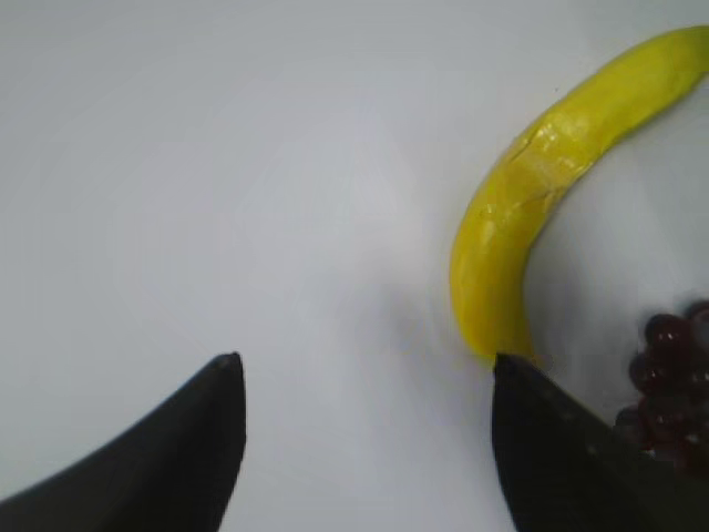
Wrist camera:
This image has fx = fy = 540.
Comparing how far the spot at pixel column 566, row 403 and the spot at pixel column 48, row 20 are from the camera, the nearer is the spot at pixel column 566, row 403.
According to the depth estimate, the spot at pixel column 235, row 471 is 11 cm from the camera.
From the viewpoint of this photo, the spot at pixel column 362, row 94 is 28 cm away.
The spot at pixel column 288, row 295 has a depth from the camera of 29 cm.
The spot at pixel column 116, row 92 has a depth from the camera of 31 cm.
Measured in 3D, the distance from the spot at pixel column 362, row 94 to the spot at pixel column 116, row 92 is 14 cm.
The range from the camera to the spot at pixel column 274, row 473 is 29 cm.
